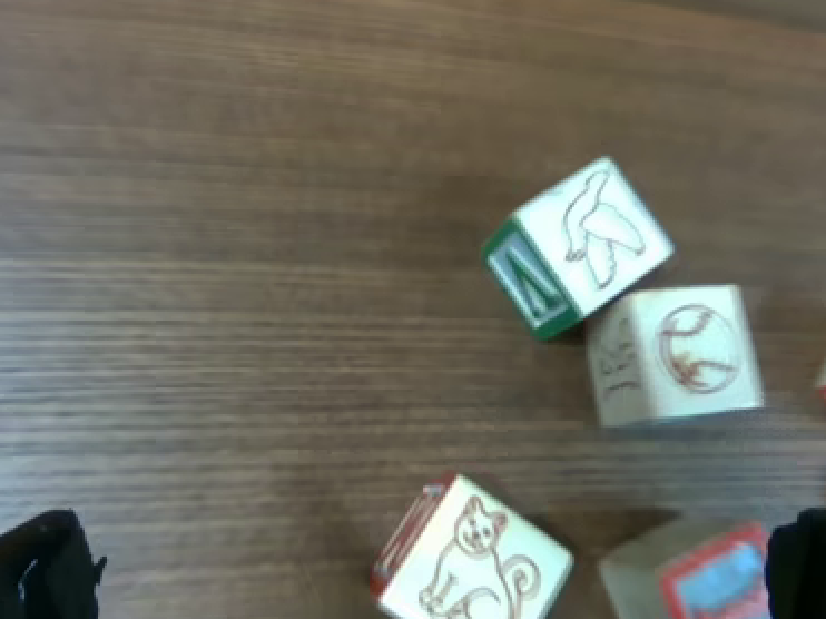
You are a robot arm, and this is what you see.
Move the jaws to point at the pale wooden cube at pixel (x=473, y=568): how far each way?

right 6 mm and down 44 mm

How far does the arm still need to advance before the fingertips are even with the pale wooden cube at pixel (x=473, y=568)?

38 mm

